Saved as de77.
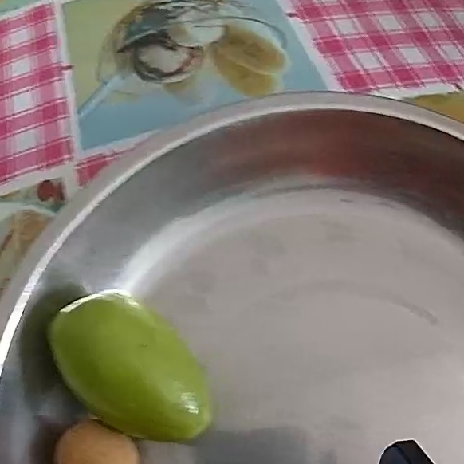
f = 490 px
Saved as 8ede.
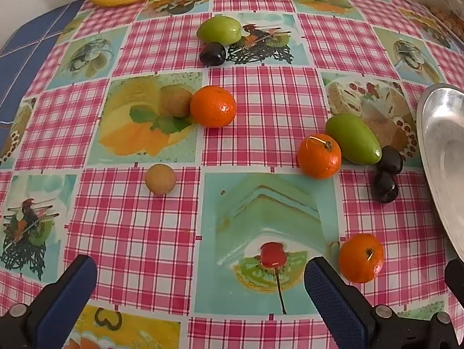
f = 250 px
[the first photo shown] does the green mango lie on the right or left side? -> Left.
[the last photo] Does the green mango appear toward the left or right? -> Right.
